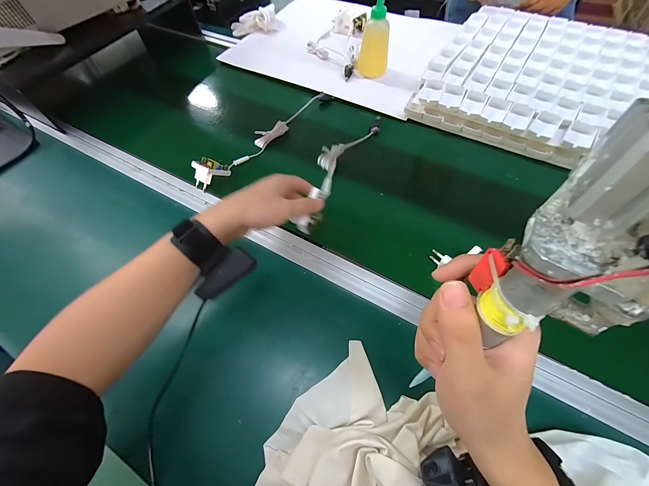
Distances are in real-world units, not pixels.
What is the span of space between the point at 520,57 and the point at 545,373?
0.64 meters

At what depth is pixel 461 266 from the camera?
18.6 centimetres

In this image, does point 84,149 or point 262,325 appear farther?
point 84,149

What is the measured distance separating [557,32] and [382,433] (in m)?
0.91

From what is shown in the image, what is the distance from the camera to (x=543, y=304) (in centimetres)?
13.4

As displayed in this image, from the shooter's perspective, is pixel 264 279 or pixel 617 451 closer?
pixel 617 451

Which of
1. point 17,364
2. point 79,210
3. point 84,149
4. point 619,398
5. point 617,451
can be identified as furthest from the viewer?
point 84,149

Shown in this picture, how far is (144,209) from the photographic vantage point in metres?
0.48

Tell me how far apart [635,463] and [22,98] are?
1.08 m

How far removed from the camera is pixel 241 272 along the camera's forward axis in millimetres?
316

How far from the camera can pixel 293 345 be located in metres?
0.47

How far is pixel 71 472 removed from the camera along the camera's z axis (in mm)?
214

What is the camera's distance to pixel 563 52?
603mm

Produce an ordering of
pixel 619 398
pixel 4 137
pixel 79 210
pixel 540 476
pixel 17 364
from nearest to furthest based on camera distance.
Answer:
pixel 540 476 < pixel 17 364 < pixel 619 398 < pixel 79 210 < pixel 4 137

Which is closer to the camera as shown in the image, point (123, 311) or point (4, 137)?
point (123, 311)

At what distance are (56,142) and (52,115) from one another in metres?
0.06

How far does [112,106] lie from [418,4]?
7.705ft

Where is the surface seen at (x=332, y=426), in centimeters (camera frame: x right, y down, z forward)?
(0.9, 20.4, 31.0)

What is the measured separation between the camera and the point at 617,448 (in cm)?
26.8

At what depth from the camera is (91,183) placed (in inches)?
20.00

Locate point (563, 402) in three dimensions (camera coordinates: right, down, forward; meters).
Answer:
(0.277, 0.186, 0.323)

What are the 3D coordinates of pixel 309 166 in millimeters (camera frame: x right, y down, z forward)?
(-33, -173, 625)

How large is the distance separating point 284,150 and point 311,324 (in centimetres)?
36.1
